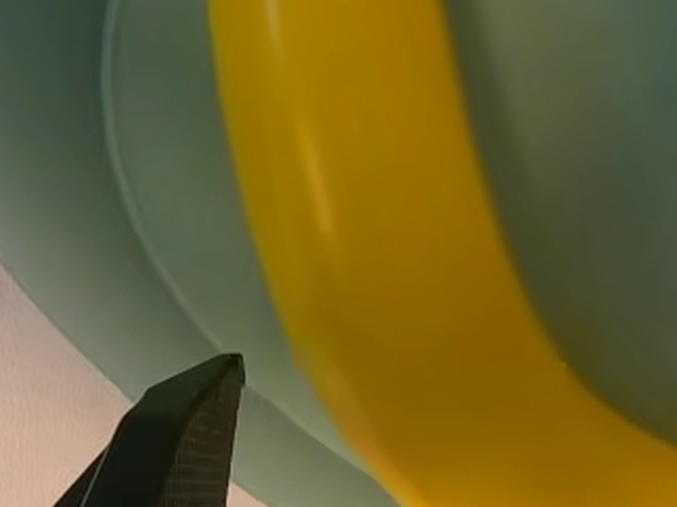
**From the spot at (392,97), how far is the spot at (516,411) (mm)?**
62

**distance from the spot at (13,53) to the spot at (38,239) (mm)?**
32

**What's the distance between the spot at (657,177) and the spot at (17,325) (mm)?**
122

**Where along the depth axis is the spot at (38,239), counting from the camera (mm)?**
155

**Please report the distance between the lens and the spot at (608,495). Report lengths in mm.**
155

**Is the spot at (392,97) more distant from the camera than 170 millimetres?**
no

